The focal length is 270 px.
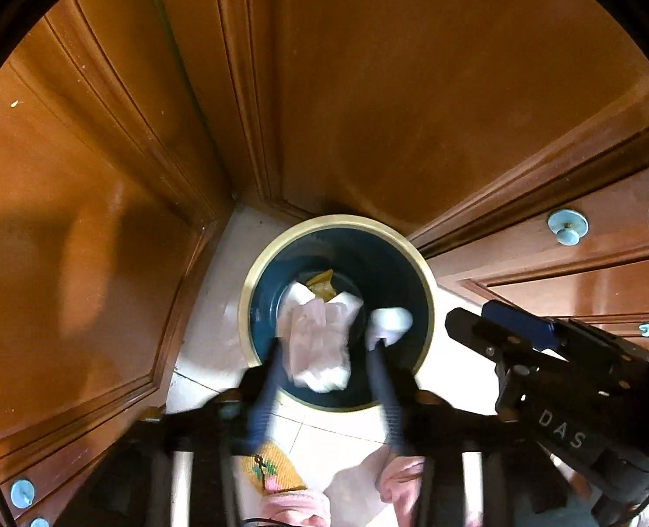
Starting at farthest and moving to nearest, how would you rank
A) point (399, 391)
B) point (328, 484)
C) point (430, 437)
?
1. point (328, 484)
2. point (399, 391)
3. point (430, 437)

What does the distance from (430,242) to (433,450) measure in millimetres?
251

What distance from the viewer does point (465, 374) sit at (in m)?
0.476

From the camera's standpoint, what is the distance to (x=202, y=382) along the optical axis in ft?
1.385

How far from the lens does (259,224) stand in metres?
0.469

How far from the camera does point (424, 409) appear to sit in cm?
7.1

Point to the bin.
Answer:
(426, 297)

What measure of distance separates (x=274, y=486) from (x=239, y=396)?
41.8 centimetres

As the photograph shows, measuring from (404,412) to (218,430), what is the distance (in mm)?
55

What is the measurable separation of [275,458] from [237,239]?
0.401 metres

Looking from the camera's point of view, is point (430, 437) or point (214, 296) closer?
point (430, 437)

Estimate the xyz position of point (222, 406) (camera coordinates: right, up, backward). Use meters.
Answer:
(-0.033, -0.045, -0.074)

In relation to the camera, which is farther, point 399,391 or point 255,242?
point 255,242

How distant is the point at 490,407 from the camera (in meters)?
0.477

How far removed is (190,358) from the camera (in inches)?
16.68

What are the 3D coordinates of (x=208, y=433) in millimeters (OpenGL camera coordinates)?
(-32, -46, -58)

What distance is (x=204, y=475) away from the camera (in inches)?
1.73

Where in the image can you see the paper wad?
(319,340)

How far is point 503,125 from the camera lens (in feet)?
0.374
